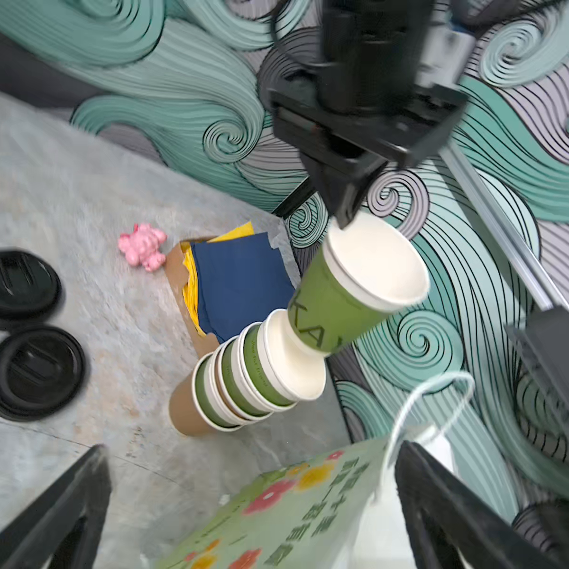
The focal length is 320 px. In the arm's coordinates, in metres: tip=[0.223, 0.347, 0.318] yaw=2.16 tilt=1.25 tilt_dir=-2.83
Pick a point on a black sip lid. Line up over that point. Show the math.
Black sip lid: pixel (10, 285)
Where the gripper would land: (20, 530)
Error right in the image ≈ -0.091 m
Error up in the image ≈ 0.191 m
Image right, in the arm's axes = (cos(yaw), sin(yaw)) = (cos(2.16), sin(2.16)) = (-0.556, 0.831)
Image up, in the arm's axes = (-sin(yaw), cos(yaw)) = (-0.831, -0.556)
Move = error right * image right + error up * image up = -0.091 * (-0.556, 0.831) + 0.191 * (-0.831, -0.556) = (-0.108, -0.182) m
Target = tip + move = (0.223, 0.347) + (-0.108, -0.182) = (0.115, 0.165) m
Distance to move = sqrt((-0.108)^2 + (-0.182)^2) = 0.212 m
Lined up to begin with (within 0.02 m)? 0.212 >= 0.02, so no
